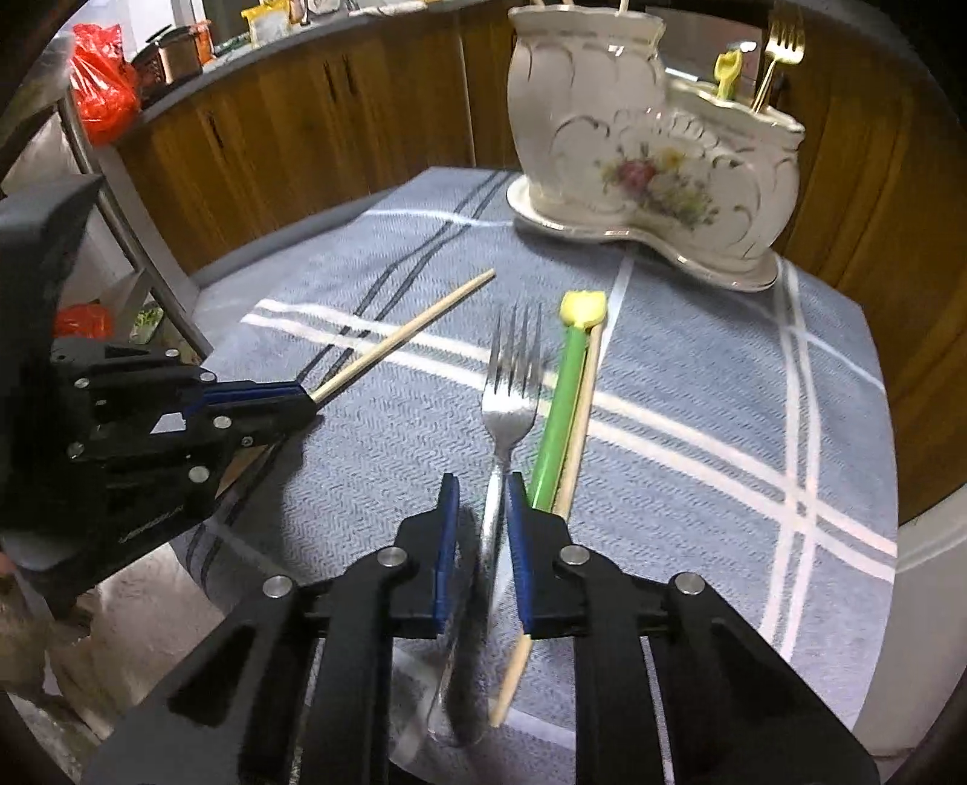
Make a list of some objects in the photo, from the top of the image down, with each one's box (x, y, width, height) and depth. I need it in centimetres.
1. white ceramic utensil holder: [508, 5, 296, 267], 14.2 cm
2. silver fork: [427, 306, 116, 440], 9.2 cm

